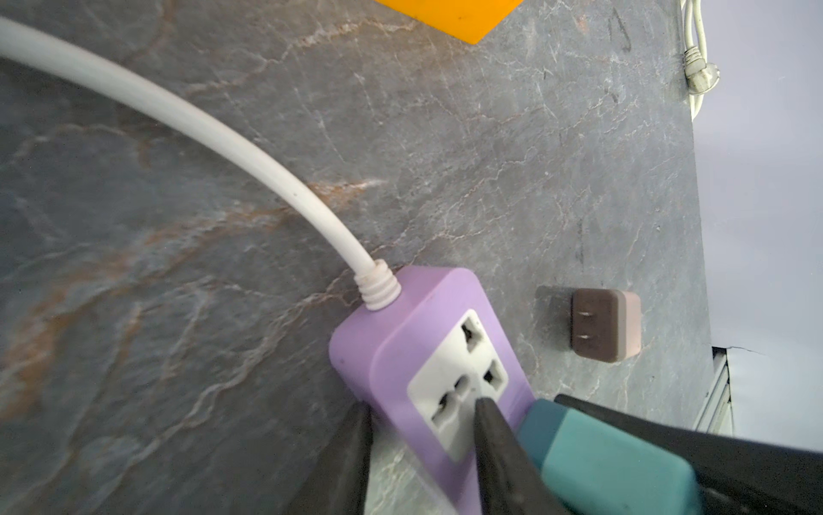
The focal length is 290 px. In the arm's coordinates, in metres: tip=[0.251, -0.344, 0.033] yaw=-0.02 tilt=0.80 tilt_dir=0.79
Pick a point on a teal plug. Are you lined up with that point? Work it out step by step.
Teal plug: at (607, 473)
Where the gripper would land if lowered straight down: (414, 420)
Offset right in the picture ≈ 0.039 m
Offset up in the picture ≈ -0.009 m
Picture right, in the arm's axes = (cos(yaw), sin(yaw)) = (cos(-0.02), sin(-0.02)) = (1.000, -0.020)
Picture up, in the arm's axes = (-sin(yaw), cos(yaw)) = (0.020, 1.000)
Move = offset right × picture right + offset up × picture up = 0.039 × (1.000, -0.020) + (-0.009) × (0.020, 1.000) = (0.039, -0.010) m
Target = tip + move = (0.251, -0.344) + (0.039, -0.010) = (0.290, -0.354) m
Length of the move = √(0.039² + (-0.010)²) = 0.040 m
Lined up (within 0.02 m)? 0.040 ≥ 0.02, so no
